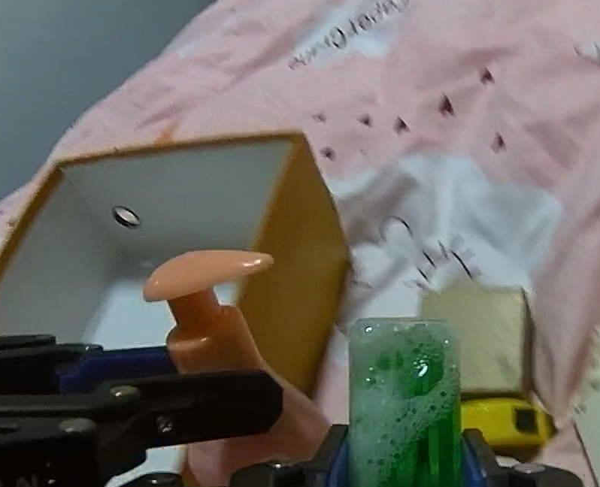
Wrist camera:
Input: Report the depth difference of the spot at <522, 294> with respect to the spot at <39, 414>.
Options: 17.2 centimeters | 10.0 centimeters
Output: 17.2 centimeters
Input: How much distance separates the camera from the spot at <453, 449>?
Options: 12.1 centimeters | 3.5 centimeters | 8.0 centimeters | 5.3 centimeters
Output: 12.1 centimeters
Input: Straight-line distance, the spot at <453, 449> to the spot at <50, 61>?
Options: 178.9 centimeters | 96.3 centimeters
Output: 178.9 centimeters
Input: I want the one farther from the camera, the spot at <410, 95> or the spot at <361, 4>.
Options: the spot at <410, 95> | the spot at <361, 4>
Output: the spot at <361, 4>
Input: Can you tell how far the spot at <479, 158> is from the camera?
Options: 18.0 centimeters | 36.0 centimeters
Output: 36.0 centimeters
